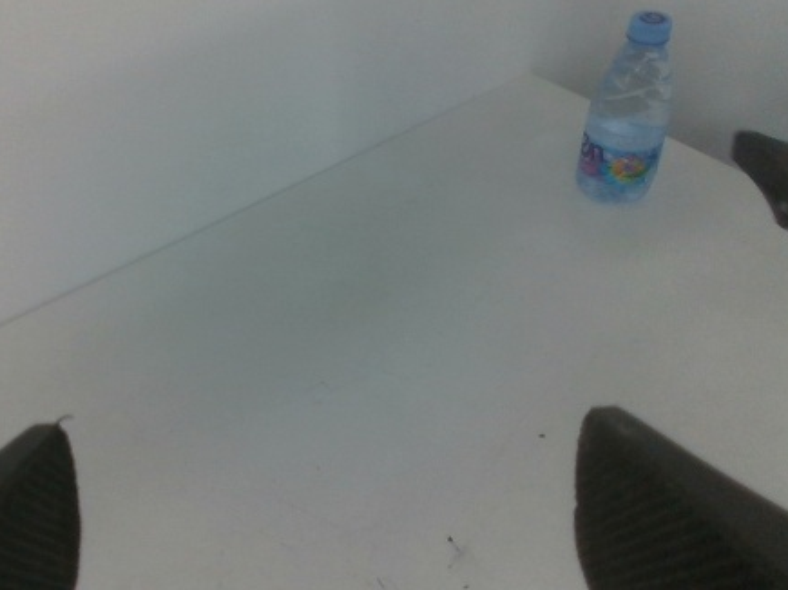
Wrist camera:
> What's the bottle's width, in meters?
0.063 m
> The bottle length, in meters?
0.160 m
